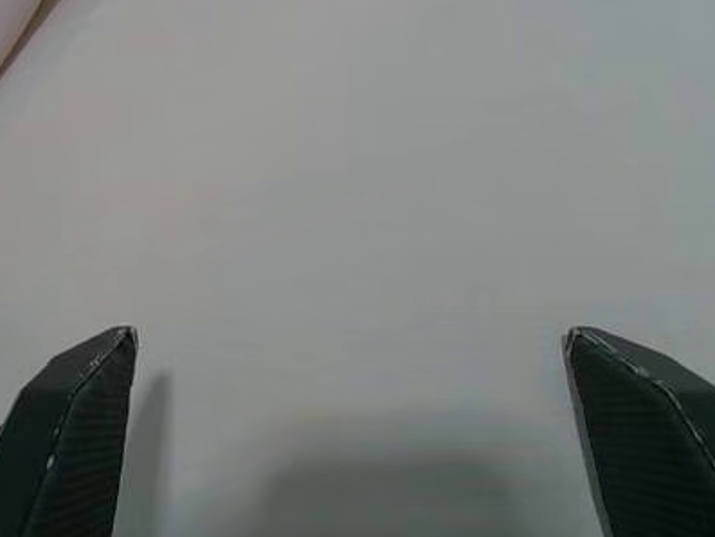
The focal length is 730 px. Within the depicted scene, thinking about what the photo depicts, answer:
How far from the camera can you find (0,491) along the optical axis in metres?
0.070

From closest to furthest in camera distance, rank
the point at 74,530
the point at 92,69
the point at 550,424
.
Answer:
the point at 74,530
the point at 550,424
the point at 92,69

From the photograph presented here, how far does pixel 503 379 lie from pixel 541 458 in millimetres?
13

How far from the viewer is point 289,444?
11.9 cm

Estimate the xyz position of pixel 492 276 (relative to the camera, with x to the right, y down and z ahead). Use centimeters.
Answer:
(2.2, 0.1, 12.5)

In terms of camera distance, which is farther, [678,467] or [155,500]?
[155,500]

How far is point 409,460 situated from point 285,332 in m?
0.032

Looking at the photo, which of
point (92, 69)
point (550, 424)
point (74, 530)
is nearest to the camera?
point (74, 530)

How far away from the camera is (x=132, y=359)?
103 mm

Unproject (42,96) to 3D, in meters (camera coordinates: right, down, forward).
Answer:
(-0.088, -0.048, 0.194)

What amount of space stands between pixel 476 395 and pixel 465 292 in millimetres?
18

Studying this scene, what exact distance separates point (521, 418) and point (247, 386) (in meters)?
0.046

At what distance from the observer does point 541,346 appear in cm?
11.7

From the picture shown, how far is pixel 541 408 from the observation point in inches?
4.44

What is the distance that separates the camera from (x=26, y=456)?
73 mm

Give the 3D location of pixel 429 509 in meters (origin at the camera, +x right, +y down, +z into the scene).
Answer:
(0.010, 0.036, 0.109)

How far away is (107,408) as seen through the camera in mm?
93

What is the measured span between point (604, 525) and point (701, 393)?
0.029 metres

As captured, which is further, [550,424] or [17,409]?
[550,424]

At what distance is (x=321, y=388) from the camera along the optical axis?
12.3 centimetres

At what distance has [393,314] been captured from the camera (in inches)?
4.95

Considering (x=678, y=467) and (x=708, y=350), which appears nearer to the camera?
(x=678, y=467)

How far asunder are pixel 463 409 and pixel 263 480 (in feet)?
0.112
